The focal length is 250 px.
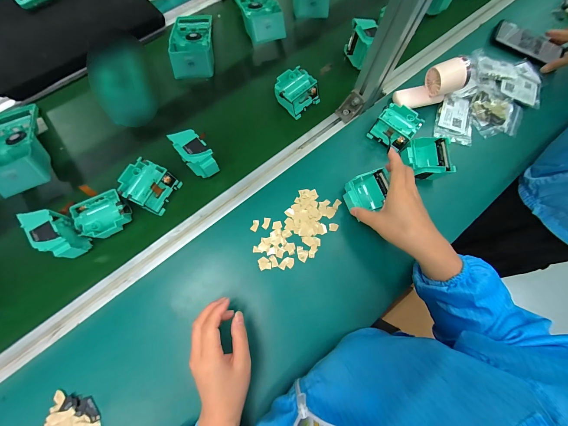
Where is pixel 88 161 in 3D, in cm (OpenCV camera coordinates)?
(-37.4, -9.8, 47.4)

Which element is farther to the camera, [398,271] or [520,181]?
[520,181]

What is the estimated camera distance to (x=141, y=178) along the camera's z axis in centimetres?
42.2

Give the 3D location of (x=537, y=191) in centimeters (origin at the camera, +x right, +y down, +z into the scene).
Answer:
(45.2, -3.7, 44.3)

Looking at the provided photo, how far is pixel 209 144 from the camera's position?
455mm

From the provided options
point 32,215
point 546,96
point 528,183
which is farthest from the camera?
point 546,96

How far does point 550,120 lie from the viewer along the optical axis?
1.614 feet

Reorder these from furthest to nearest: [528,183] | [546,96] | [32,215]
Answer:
[546,96]
[528,183]
[32,215]

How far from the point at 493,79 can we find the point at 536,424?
2.046 feet

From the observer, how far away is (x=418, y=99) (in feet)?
1.636

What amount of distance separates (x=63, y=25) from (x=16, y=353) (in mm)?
619

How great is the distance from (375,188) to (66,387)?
22.26 inches

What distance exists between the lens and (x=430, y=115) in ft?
1.695

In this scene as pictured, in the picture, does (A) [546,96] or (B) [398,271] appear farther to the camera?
(A) [546,96]

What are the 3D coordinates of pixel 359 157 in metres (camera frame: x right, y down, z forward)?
(0.149, -0.110, 0.490)

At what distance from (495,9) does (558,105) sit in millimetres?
291

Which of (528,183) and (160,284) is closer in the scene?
(160,284)

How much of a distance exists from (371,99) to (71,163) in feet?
1.929

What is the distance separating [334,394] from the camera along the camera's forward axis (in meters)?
0.261

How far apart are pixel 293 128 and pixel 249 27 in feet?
0.813

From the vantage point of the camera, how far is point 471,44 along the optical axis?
55.5 cm

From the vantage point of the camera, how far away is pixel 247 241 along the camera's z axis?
43.2cm

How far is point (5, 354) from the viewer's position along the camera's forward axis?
36.8 cm
